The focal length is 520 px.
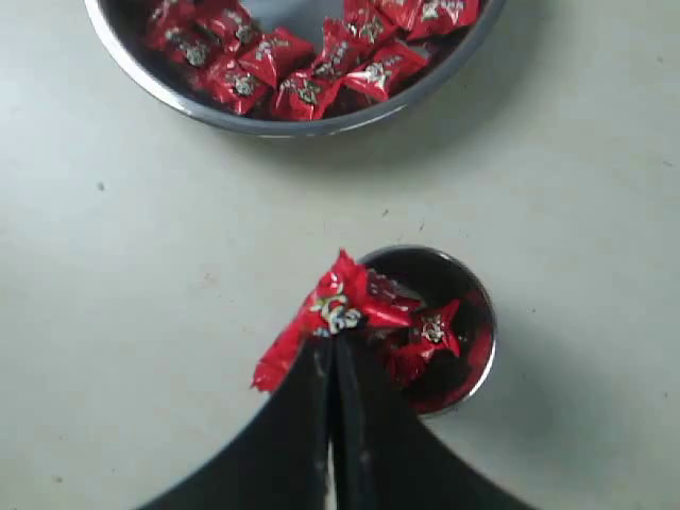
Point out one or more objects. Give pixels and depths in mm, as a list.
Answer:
- cup [483,308]: 207 mm

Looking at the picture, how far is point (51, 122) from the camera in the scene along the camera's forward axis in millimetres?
310

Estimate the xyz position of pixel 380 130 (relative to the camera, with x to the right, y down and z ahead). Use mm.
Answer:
(24, -58, 299)

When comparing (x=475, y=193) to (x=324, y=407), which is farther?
(x=475, y=193)

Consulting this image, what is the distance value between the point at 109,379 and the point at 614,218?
0.928 feet

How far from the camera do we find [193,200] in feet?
0.97

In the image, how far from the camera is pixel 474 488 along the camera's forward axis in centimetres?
6.3

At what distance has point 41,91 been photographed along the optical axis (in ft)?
1.03

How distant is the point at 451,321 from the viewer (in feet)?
0.78

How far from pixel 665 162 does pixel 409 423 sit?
274mm

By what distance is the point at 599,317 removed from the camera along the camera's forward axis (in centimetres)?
27.4

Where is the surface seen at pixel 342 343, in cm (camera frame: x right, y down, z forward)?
(0.1, 2.3, 11.0)

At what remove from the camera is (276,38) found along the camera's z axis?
0.975 ft

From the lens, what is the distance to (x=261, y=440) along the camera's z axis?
0.245 ft

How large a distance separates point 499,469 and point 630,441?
0.07m

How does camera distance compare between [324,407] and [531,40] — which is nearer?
[324,407]

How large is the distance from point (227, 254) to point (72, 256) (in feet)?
0.28

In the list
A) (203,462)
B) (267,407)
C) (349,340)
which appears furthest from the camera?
(203,462)
